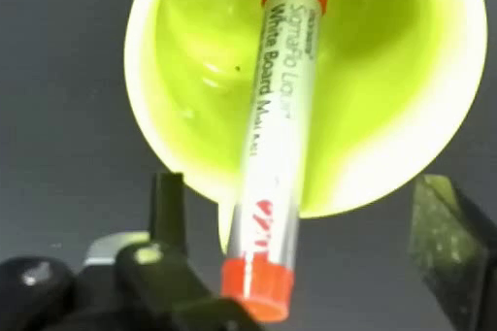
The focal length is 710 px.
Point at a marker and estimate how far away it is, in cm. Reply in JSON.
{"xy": [280, 111], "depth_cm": 18.3}
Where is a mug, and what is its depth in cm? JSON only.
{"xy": [377, 46], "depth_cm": 22.1}
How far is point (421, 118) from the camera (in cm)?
18.2
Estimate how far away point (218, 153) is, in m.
0.196
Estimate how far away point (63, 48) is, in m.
0.268
